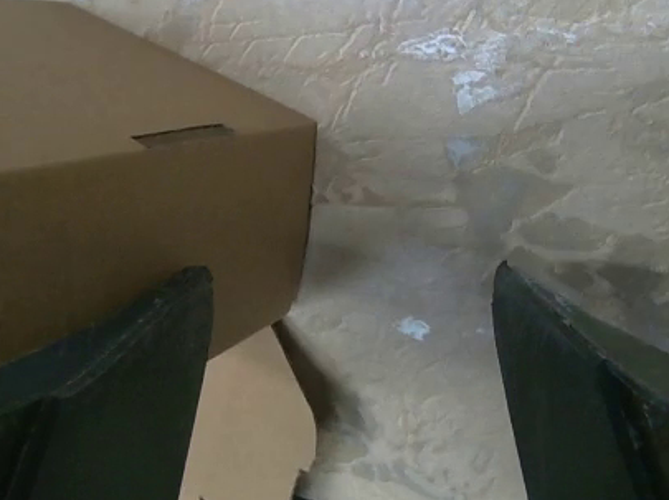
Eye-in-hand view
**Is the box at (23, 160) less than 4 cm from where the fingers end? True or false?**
false

